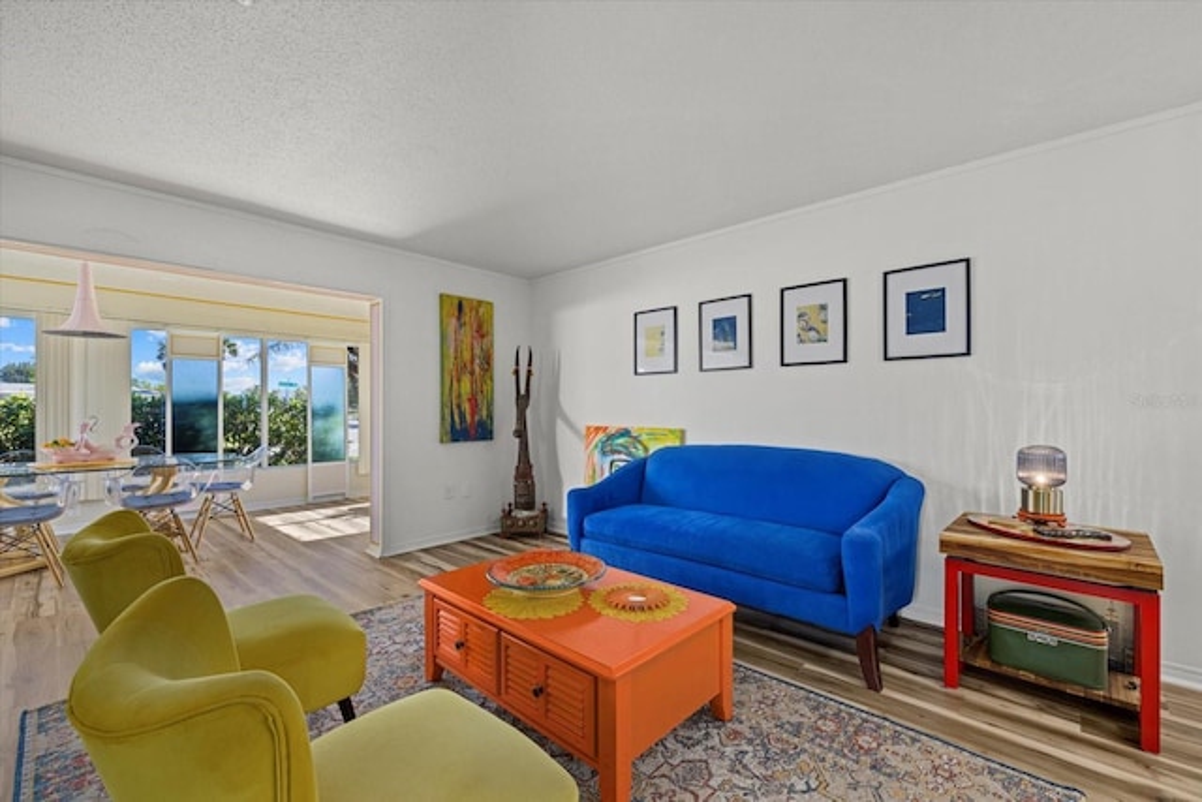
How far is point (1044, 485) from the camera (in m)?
2.428
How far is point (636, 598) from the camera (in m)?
2.115
